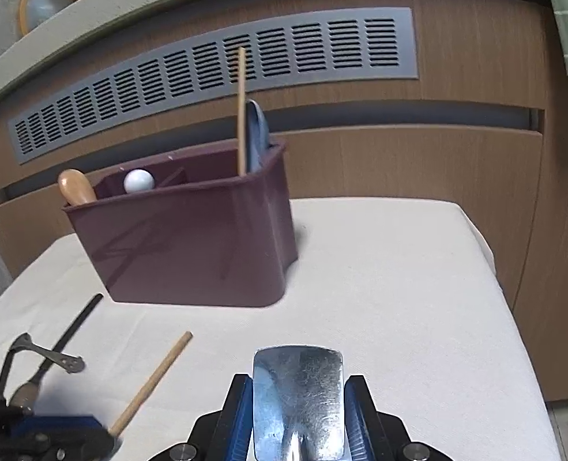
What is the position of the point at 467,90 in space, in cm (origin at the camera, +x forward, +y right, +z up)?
(32.3, 19.1, 15.9)

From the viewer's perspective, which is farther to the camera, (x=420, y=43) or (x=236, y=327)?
(x=420, y=43)

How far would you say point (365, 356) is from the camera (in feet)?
0.667

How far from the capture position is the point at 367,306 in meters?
0.245

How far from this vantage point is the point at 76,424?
154 mm

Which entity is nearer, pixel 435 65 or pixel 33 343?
pixel 33 343

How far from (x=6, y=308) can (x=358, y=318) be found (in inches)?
16.79

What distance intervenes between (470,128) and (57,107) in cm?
53.2

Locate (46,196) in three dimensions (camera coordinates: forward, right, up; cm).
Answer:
(49.3, -39.1, 7.3)

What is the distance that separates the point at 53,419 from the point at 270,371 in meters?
0.143

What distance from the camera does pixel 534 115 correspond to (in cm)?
31.7

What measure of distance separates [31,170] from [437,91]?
23.21 inches

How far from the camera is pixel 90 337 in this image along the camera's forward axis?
26.5 centimetres

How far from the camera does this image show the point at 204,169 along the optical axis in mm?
299

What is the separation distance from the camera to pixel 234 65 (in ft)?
1.188

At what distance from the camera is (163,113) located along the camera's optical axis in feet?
1.320

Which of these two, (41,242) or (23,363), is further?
(41,242)

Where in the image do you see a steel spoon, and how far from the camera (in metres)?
[298, 398], 0.109 metres
